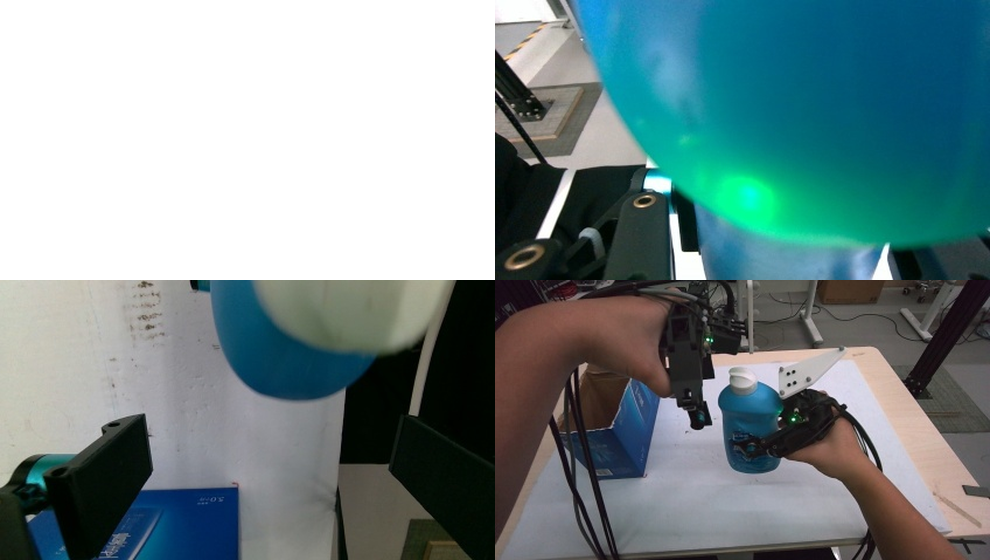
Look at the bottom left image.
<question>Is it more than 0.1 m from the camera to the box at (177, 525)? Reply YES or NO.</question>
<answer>YES</answer>
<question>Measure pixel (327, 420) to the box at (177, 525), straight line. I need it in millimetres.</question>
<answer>225 mm</answer>
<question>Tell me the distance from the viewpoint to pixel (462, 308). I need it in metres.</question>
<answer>0.320 m</answer>
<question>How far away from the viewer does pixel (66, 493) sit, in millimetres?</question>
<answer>60 mm</answer>
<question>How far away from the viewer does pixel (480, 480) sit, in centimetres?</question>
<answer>6.6 cm</answer>
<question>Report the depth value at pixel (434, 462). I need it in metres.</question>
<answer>0.080 m</answer>
